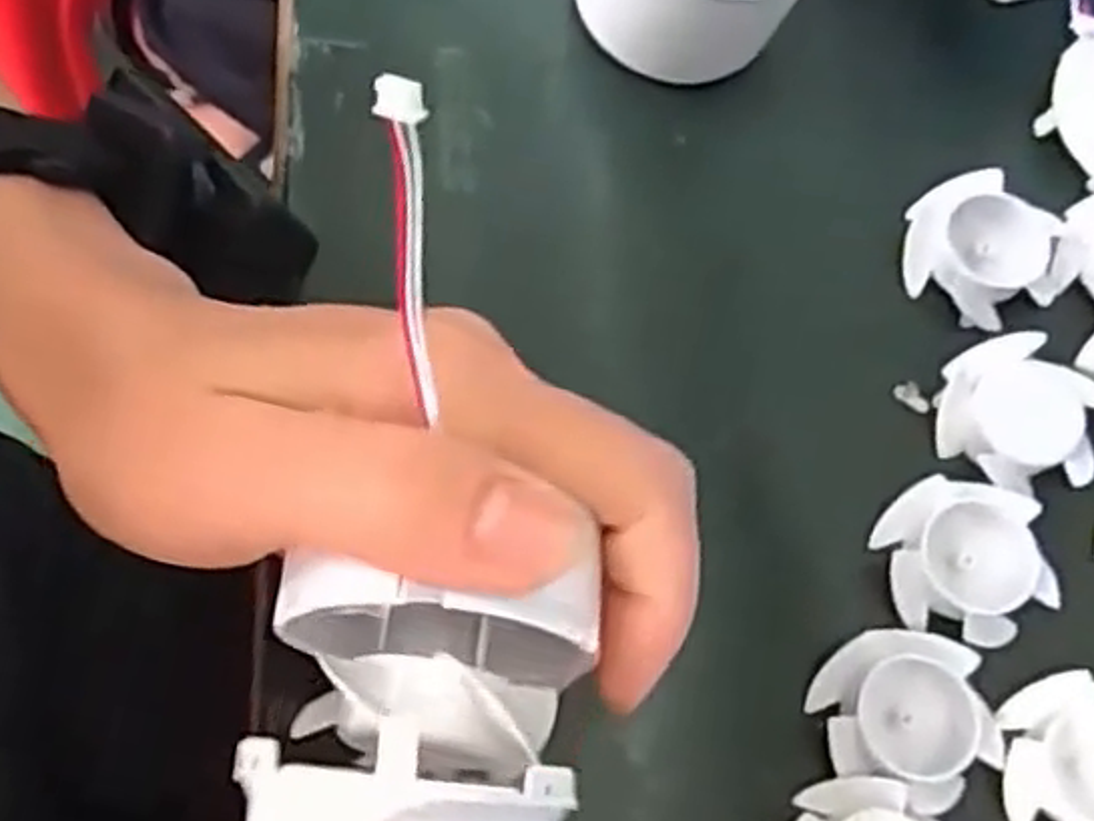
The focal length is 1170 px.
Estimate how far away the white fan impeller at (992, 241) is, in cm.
31.2
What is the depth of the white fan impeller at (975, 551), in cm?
28.5
